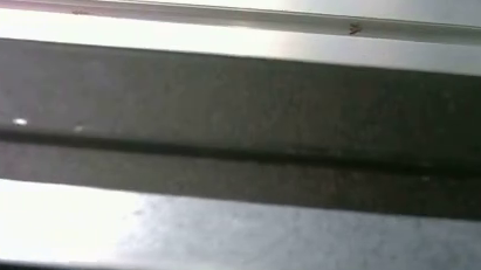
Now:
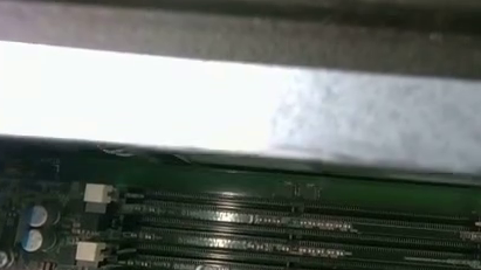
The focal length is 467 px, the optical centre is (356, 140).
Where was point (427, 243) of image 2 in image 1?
out of view
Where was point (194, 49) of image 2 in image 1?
[374, 204]
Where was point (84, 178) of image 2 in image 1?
hidden
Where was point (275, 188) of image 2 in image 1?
hidden
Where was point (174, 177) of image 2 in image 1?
hidden
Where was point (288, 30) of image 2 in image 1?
[455, 188]
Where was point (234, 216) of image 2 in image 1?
hidden
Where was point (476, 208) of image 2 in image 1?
out of view
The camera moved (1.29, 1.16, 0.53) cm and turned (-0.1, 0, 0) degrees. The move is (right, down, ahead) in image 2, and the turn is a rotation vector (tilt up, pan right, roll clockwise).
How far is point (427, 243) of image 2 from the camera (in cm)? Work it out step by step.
Match in image 1: out of view, so can't triangulate
Depth: about 17.5 cm
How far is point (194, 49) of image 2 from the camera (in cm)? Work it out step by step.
Match in image 1: (374, 204)
Lens distortion: small
With the camera's turn undone = (374, 204) rotated by (0.1, 0, 0) degrees = (374, 203)
Parallax in x = 374 - 194 = 180 px
Pixels from centre = 374 - 356 = 18 px
Depth = (focal length * move right - pixels from centre * move ahead) / parallax = (467 * 1.29 - 18 * 0.53) / 180 = (602.43 - 9.54) / 180 = 592.89 / 180 = 3.3 cm
